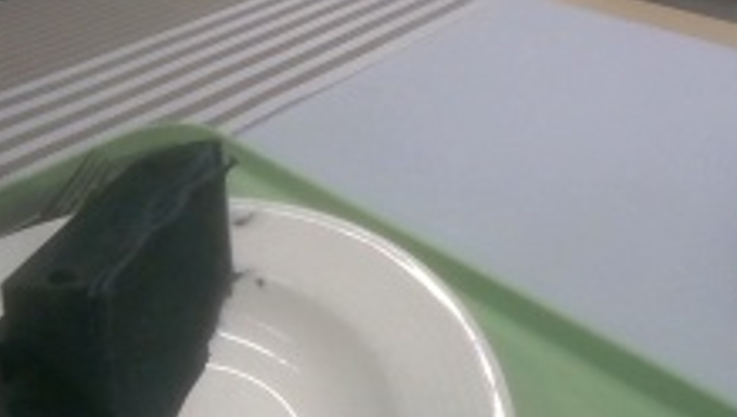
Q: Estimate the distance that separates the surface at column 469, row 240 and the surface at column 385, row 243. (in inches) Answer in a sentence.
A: The surface at column 469, row 240 and the surface at column 385, row 243 are 2.8 inches apart.
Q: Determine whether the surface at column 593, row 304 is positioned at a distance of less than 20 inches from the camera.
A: Yes.
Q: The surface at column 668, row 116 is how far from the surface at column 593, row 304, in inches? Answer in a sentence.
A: Measured in 3D, the distance from the surface at column 593, row 304 to the surface at column 668, row 116 is 6.5 inches.
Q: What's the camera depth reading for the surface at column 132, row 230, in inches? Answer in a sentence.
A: The photo places the surface at column 132, row 230 at a depth of 2.9 inches.
